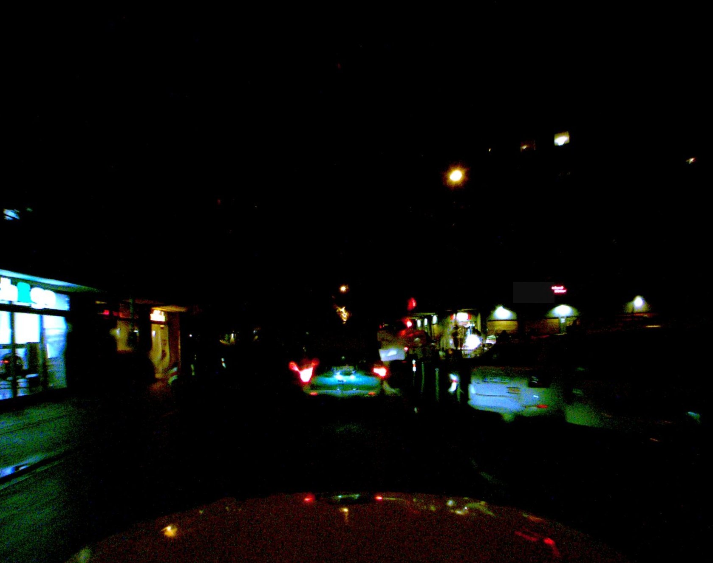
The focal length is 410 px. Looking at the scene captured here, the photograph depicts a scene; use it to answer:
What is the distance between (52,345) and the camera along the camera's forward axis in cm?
1094

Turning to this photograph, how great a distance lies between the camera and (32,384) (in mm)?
9892

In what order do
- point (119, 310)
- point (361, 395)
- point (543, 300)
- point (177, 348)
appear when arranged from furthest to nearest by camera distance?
point (543, 300), point (177, 348), point (119, 310), point (361, 395)

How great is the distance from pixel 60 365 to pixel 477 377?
11.4 metres

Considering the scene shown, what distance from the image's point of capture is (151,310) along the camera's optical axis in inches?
639

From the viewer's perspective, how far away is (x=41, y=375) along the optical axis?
10.3m

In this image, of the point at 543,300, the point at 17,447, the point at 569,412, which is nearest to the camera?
the point at 569,412

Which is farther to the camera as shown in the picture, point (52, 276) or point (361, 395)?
point (52, 276)

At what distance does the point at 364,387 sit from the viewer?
28.1 feet

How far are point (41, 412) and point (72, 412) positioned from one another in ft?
1.85

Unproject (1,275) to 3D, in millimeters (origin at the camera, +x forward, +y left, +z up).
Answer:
(8757, 7772, 132)

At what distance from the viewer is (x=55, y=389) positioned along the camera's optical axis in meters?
10.7

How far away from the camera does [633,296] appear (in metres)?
25.6

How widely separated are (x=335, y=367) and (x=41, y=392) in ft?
25.9

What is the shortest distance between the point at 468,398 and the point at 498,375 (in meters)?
0.90

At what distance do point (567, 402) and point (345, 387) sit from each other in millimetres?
4957

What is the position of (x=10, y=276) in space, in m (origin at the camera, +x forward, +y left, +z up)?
(8.90, 7.69, 0.12)

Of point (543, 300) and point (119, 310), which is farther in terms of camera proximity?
point (543, 300)

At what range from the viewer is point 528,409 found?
605 cm

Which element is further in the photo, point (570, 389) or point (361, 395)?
point (361, 395)

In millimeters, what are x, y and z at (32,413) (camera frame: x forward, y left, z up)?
(8229, 6924, -2759)

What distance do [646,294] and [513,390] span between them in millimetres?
28373

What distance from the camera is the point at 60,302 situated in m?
11.5
